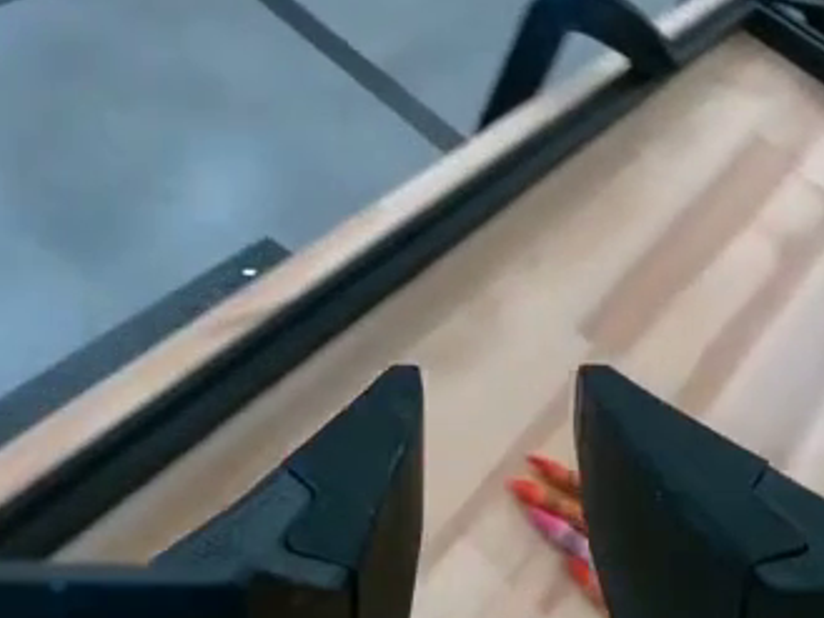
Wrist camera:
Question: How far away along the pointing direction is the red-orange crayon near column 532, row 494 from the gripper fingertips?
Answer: 18.3 cm.

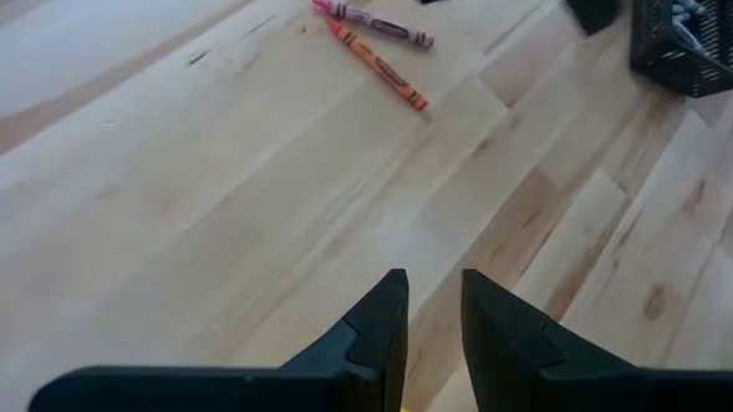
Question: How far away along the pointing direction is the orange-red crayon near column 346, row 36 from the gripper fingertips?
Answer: 21.6 cm.

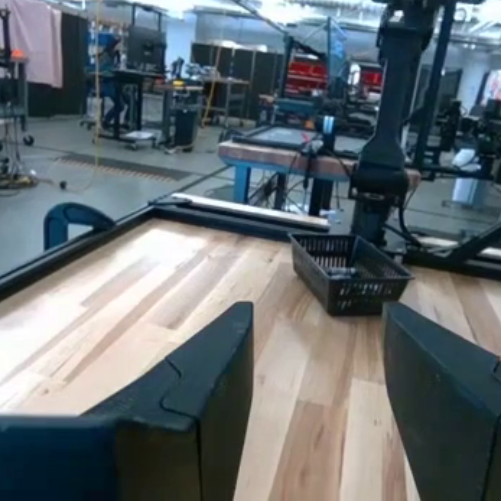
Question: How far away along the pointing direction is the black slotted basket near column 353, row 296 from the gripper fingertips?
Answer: 39.4 cm.

